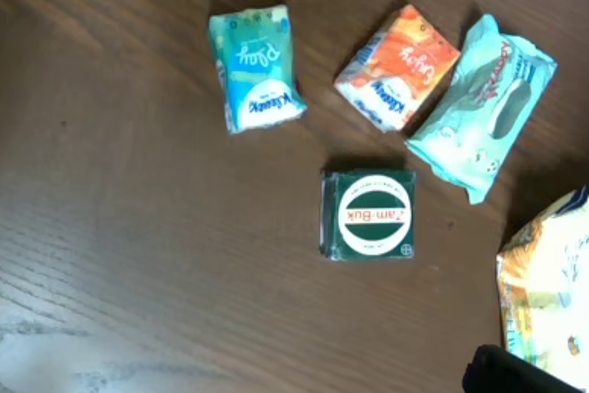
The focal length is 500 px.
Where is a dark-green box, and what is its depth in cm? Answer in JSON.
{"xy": [366, 194], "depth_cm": 34.0}
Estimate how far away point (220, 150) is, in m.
0.345
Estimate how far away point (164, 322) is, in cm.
34.6
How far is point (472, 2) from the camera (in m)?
0.374
